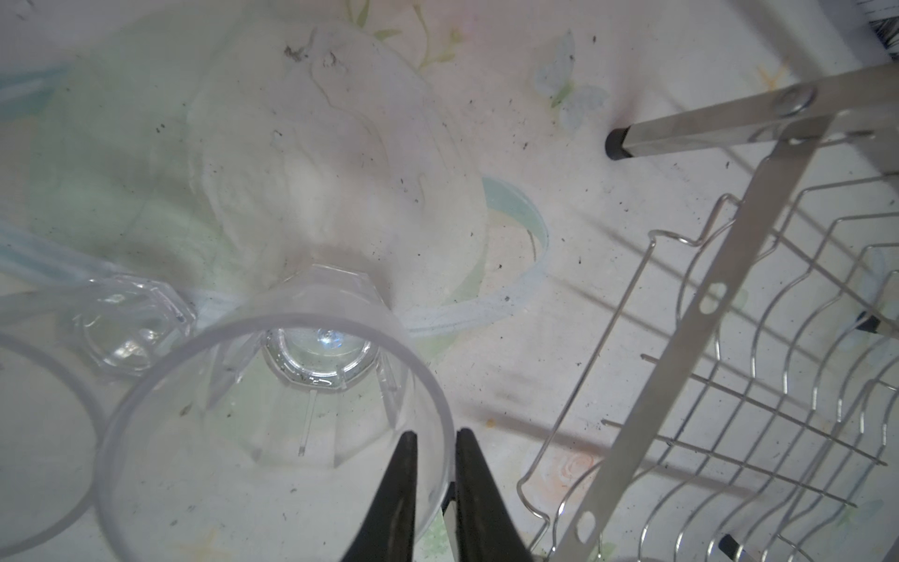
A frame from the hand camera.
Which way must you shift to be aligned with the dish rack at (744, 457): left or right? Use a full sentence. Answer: To line up with the dish rack at (744, 457), the gripper must shift right.
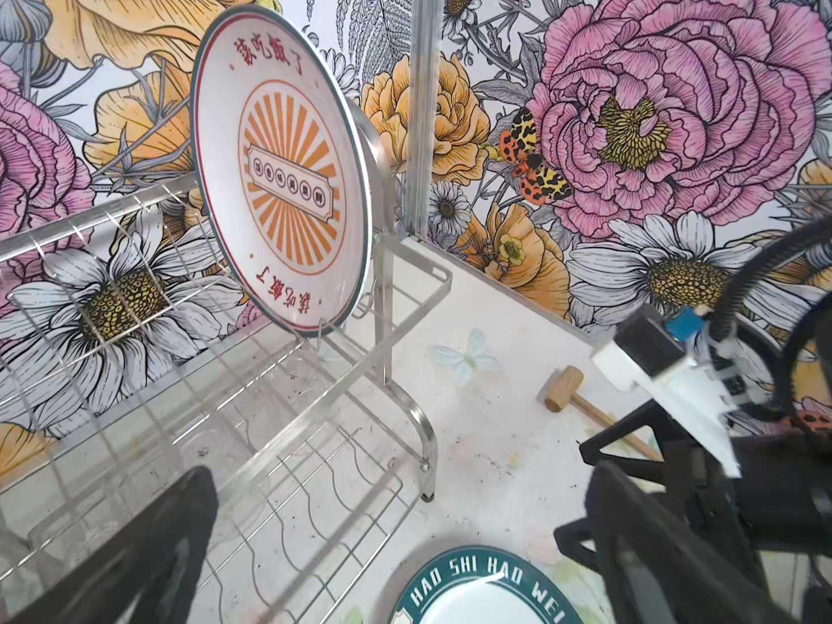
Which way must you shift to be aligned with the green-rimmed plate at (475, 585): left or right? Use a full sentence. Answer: To line up with the green-rimmed plate at (475, 585), the gripper must shift right.
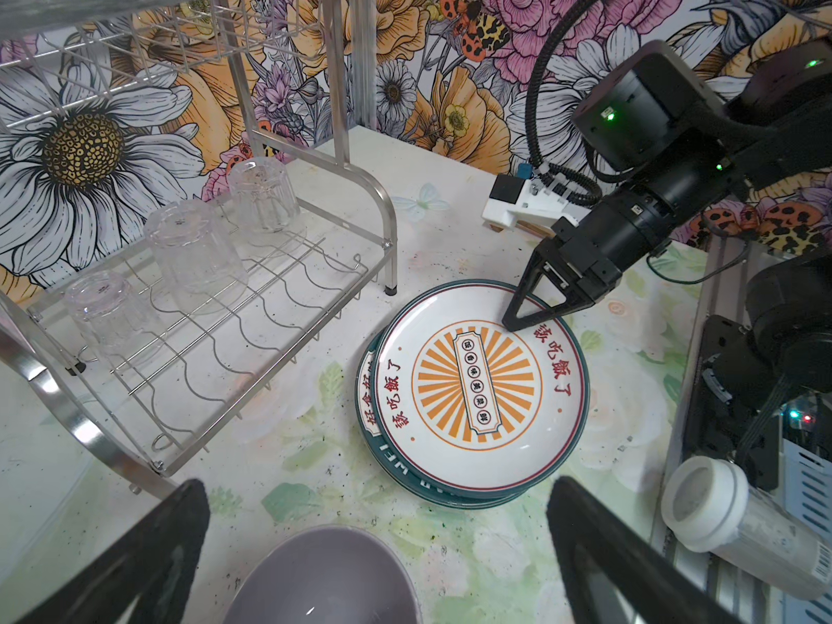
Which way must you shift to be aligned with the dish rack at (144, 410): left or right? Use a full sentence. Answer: To line up with the dish rack at (144, 410), the gripper must shift left.
